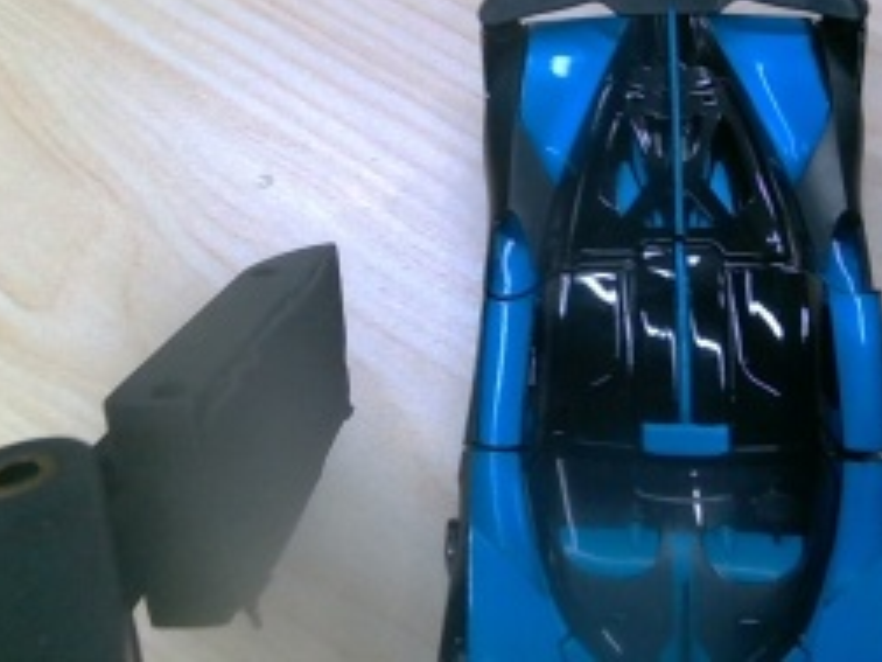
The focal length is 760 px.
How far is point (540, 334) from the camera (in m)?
0.092
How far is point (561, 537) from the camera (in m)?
0.086
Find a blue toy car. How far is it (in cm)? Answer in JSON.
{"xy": [684, 527], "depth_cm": 8.5}
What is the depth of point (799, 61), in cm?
9.6
